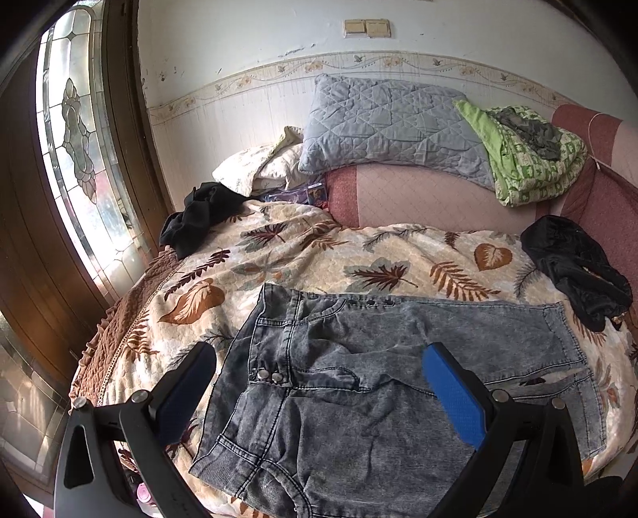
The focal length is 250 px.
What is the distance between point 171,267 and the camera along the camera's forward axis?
0.61 metres

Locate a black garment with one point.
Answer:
(574, 267)

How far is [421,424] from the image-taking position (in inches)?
9.50

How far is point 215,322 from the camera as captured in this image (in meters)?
0.42

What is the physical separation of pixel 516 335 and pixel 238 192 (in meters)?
0.84

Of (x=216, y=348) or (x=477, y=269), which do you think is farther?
(x=477, y=269)

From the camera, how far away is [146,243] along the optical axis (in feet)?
3.19

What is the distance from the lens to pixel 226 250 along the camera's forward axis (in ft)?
2.13

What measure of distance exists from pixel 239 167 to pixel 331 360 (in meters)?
0.68

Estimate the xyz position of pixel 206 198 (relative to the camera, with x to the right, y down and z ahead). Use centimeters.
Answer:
(-37.0, -25.2, 72.8)

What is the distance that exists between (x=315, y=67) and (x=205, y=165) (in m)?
0.68

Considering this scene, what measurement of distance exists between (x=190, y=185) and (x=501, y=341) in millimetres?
1372

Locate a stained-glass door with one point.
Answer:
[76, 159]

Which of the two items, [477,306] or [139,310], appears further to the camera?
[139,310]

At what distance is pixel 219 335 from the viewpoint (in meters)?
0.40

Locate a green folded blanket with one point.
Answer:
(530, 155)

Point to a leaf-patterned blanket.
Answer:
[303,255]

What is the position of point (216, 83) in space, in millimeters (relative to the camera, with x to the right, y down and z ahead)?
(-446, -843, 763)

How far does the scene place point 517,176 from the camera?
1.500 feet

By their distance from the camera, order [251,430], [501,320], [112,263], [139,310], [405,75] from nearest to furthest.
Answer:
[251,430] → [501,320] → [139,310] → [405,75] → [112,263]

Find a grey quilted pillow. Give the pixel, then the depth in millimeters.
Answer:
(391, 124), 583 millimeters

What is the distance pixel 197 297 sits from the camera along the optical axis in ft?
1.53
